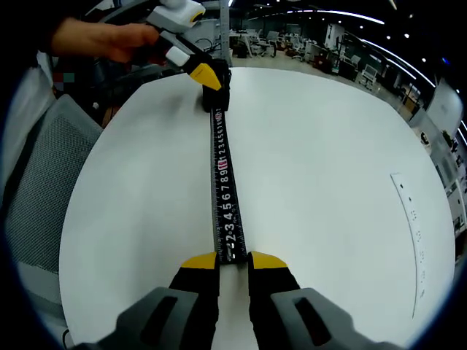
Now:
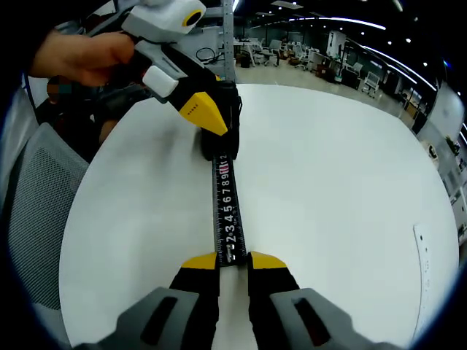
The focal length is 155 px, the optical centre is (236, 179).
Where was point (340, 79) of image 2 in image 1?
[337, 70]
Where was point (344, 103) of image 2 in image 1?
[327, 82]
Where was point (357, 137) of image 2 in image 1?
[332, 104]
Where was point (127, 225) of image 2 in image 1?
[140, 155]
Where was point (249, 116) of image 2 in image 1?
[239, 87]
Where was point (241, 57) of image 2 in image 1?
[238, 48]
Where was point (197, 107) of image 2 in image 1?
[202, 71]
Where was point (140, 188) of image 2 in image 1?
[153, 132]
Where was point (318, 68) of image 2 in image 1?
[315, 60]
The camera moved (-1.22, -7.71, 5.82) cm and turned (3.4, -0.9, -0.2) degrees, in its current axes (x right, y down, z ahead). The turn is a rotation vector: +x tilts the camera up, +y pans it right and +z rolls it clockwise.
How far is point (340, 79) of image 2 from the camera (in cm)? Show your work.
In image 1: (337, 70)
Lens distortion: too large to triangulate
Estimated depth ≈ 275.1 cm
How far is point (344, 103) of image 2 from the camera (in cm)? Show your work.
In image 1: (327, 82)
Lens distortion: too large to triangulate
Estimated depth ≈ 35.0 cm
